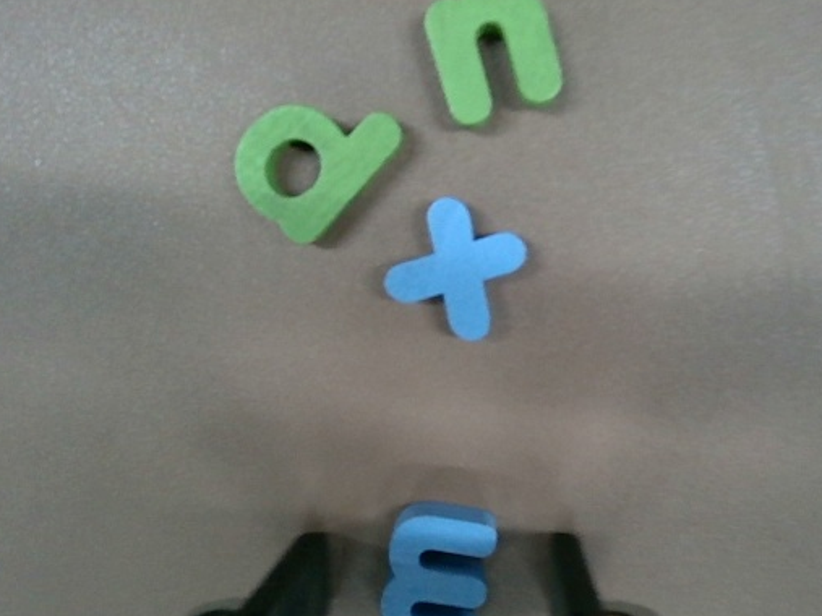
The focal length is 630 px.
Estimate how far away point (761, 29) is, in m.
0.126
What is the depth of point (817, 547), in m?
0.149
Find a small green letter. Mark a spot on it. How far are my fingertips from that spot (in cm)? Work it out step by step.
Where the fingertips would meet: at (435, 589), depth ≈ 16.4 cm
Small green letter: at (352, 158), depth ≈ 12.4 cm
Ahead = object depth − fingertip depth = 12.4 − 16.4 = -4.0 cm
Right of the fingertips ≈ -1.4 cm
Down from the fingertips ≈ -10.1 cm
Total distance = √(ahead² + right² + down²) = √((-4.0)² + (-1.4)² + (-10.1)²) = 11.0 cm
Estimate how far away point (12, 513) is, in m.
0.147
